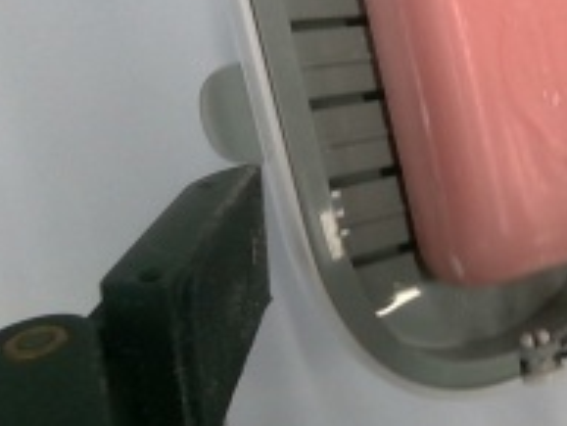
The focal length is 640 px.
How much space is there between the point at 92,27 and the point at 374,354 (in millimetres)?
125

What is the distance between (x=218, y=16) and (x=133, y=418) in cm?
13.1

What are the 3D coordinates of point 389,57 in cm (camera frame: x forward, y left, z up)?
(13.6, -2.3, 3.4)

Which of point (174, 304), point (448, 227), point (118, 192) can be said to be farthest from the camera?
point (118, 192)

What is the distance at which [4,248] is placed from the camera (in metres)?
0.191

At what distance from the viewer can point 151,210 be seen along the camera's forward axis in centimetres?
18.4

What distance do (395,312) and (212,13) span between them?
0.100 meters

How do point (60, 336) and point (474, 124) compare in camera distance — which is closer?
point (60, 336)

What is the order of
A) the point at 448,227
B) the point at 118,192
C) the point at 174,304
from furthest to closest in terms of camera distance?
the point at 118,192 → the point at 448,227 → the point at 174,304

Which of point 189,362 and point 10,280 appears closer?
point 189,362

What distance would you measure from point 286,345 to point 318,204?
73mm

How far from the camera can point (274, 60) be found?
0.119 metres

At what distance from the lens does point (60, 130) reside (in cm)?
18.9

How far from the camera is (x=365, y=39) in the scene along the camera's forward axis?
14.7cm

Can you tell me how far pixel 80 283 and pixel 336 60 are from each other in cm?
9.5

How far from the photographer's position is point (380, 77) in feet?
0.482

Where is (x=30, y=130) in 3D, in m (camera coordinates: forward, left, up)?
(0.190, 0.067, 0.023)

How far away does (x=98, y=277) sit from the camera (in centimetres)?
18.7

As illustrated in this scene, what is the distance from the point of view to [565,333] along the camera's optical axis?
0.136 metres

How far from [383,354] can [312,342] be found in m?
0.062

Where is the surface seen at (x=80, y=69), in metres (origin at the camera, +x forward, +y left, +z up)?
(0.188, 0.054, 0.040)

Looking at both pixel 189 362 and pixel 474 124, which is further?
pixel 474 124

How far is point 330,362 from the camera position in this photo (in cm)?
17.7
